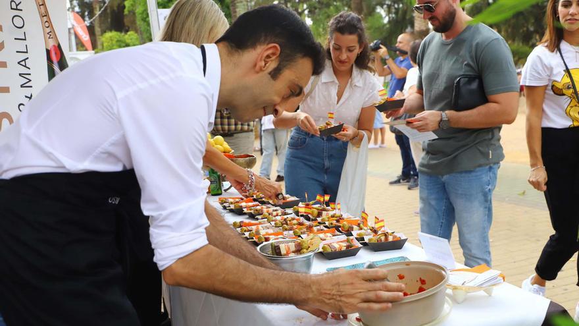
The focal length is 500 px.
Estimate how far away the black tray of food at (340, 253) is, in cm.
179.3
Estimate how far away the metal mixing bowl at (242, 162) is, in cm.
302.0
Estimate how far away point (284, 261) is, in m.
1.55
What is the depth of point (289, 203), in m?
2.61
